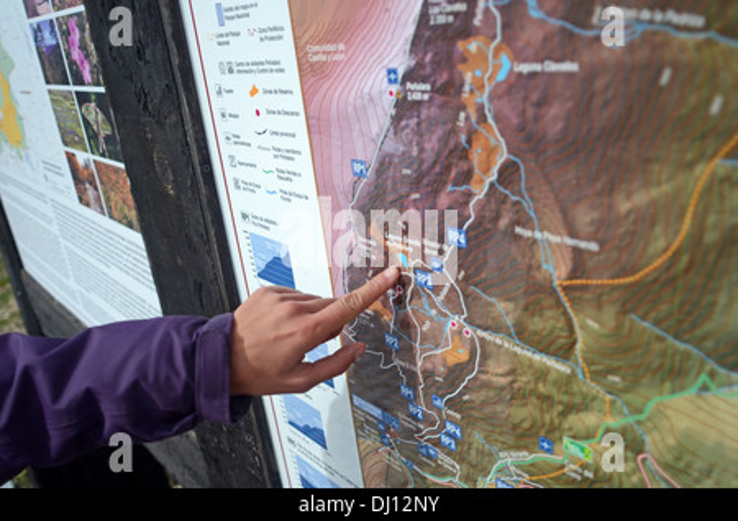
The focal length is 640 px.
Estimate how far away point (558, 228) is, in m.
0.526
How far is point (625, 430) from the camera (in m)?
0.543
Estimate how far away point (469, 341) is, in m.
0.634
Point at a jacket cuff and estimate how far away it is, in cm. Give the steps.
Location: (217, 372)
Edges: (212, 318), (220, 421)
Span in pixels = sqrt((220 - 212)^2 + (421 - 318)^2) = 103 px
Real span: about 10.5 cm
Depth = focal length * real span / span in pixels = 640 * 10.5 / 103 = 65.2 cm
